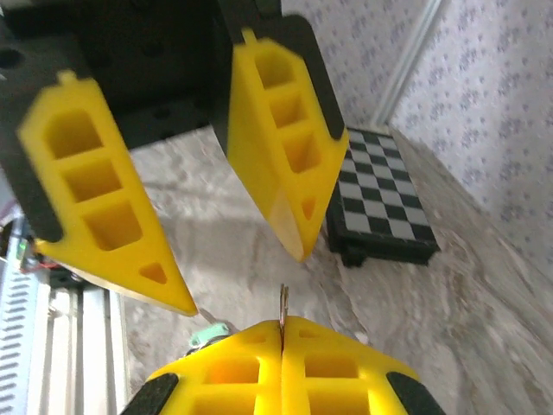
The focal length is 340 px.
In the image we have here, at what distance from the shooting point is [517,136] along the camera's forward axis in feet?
2.196

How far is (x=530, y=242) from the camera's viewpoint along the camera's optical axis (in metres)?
0.667

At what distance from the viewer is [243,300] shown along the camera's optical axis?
0.462 meters

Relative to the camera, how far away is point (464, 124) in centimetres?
76.9

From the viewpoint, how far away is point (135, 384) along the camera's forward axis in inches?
14.29

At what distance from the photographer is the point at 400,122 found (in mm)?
947

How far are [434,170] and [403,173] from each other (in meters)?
0.171

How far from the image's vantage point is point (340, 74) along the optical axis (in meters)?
0.843

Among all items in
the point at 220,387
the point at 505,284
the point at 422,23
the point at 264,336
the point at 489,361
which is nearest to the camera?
the point at 220,387

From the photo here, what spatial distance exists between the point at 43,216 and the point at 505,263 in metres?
0.741

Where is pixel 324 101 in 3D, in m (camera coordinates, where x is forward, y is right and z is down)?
(0.101, 0.014, -0.032)

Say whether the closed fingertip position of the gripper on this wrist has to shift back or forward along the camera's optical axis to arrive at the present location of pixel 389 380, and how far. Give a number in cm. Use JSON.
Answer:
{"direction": "back", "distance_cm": 3.3}

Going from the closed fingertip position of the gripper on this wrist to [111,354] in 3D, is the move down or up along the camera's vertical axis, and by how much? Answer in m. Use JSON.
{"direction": "down", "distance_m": 0.130}

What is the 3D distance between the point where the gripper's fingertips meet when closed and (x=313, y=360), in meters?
0.023

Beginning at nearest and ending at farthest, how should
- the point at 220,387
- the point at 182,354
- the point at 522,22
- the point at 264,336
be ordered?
1. the point at 220,387
2. the point at 264,336
3. the point at 182,354
4. the point at 522,22

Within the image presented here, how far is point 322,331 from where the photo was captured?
8.2 cm

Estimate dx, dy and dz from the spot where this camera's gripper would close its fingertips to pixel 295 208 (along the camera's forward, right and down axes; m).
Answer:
(0.003, 0.004, -0.035)

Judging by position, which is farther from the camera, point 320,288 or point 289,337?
point 320,288

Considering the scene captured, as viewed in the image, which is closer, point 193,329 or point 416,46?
point 193,329

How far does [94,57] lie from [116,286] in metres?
0.068

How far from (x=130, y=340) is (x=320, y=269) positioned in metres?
0.282

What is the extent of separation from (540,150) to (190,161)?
2.190ft

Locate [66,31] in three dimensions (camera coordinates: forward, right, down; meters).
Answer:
(0.089, -0.056, -0.047)

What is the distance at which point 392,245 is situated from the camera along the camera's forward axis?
0.546 meters

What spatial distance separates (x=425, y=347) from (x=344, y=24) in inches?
26.42

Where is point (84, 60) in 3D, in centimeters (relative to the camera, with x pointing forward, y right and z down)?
(8.7, -5.0, -3.8)

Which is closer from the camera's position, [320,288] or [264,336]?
[264,336]
